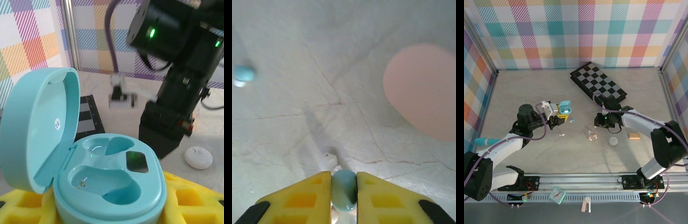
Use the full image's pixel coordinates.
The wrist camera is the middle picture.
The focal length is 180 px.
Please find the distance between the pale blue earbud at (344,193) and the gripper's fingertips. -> Roughly 9 mm.
